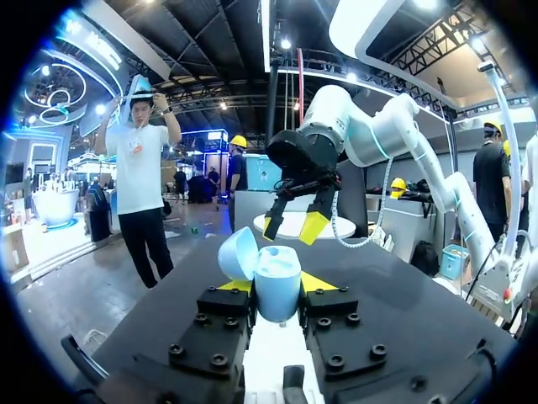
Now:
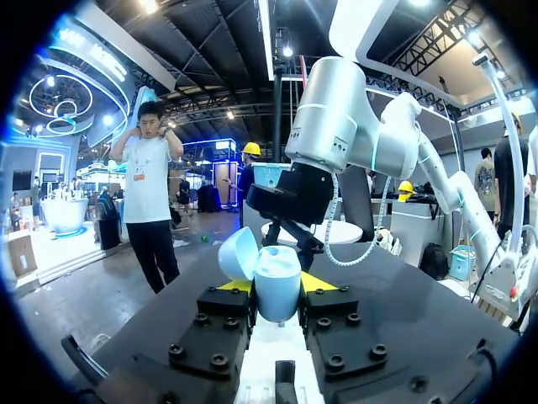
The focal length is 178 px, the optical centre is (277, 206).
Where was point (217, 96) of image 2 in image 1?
[211, 86]
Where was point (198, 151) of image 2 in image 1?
[190, 141]
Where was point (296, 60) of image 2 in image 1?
[293, 52]
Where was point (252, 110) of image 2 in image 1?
[246, 101]
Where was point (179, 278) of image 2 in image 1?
[173, 272]
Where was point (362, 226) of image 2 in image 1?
[355, 221]
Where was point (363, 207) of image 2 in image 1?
[357, 202]
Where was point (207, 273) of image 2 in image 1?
[200, 266]
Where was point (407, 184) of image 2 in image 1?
[400, 181]
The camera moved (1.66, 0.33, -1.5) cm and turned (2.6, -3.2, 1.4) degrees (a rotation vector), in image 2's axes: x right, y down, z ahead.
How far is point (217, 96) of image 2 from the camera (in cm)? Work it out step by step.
Same point in image 1: (211, 86)
Lens distortion: too large to triangulate
Estimated depth: about 461.6 cm
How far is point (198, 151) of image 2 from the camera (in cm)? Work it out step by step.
Same point in image 1: (190, 141)
Lens distortion: too large to triangulate
Estimated depth: about 579.9 cm
